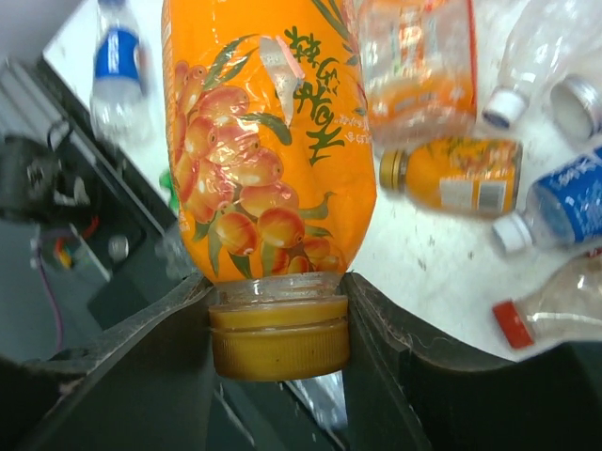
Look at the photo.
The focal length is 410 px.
> Compute the depth of the spot at pixel (x=115, y=274) in camera coordinates. A rough figure will do.
49 cm.
> I want to know how far the spot at pixel (x=483, y=240) is from the spot at pixel (x=333, y=364). A rough figure will do.
33 cm.
> Work out how far the spot at pixel (x=464, y=287) is from the camera's viewpoint. A rough figure will do.
38 cm.
> Which is at less depth: the spot at pixel (x=478, y=150) or the spot at pixel (x=333, y=364)?
The spot at pixel (x=333, y=364).
